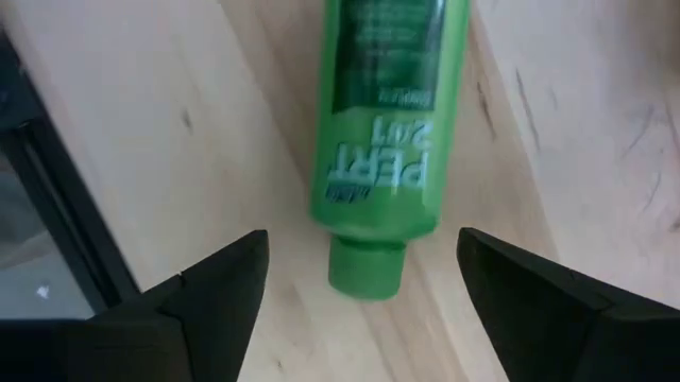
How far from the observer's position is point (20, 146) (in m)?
0.115

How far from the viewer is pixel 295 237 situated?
11.8 centimetres

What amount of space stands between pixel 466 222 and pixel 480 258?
1.7 cm

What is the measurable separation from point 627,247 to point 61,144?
0.636 ft

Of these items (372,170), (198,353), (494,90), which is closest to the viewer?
(198,353)

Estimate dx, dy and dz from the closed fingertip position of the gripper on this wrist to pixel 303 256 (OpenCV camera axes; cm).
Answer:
(-2.3, 0.4, 1.0)

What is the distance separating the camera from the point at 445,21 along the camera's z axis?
85 millimetres

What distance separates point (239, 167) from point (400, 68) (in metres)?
0.061

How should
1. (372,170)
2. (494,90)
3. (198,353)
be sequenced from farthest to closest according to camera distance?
(494,90)
(372,170)
(198,353)

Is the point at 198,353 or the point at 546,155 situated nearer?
the point at 198,353

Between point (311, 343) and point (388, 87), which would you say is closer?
point (388, 87)

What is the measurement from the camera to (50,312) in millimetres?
126

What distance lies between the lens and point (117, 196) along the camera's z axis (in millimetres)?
118

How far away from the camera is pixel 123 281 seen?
0.123 metres

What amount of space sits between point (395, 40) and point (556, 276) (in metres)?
0.065

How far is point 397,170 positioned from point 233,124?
2.26 inches

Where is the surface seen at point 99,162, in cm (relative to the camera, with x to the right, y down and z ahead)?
(-8.1, -0.9, 11.6)

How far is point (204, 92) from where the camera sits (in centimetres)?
11.1

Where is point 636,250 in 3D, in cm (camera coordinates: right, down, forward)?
(10.1, 2.1, 11.5)

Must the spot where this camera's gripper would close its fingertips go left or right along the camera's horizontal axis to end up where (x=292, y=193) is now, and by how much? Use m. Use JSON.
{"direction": "left", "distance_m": 0.026}

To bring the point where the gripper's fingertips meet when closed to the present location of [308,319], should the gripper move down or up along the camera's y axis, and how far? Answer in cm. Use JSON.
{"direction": "down", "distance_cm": 2.8}

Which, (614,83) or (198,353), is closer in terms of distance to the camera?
(198,353)

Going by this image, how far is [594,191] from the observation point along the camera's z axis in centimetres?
11.3

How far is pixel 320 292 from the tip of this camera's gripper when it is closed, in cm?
2.7

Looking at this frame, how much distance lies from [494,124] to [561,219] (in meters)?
0.039

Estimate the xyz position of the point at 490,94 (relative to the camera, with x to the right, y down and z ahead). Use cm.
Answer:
(4.8, -3.0, 10.9)

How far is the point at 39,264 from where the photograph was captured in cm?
12.2
